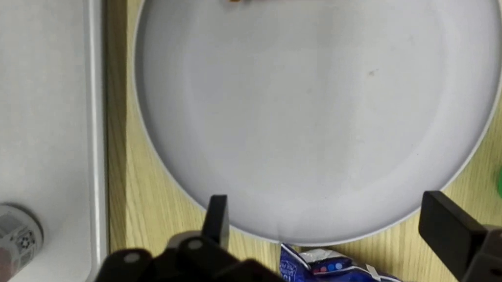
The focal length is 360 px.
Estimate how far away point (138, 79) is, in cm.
26.1
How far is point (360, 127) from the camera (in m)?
0.28
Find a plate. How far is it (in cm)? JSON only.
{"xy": [318, 95], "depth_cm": 27.3}
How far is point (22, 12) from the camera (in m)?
0.26
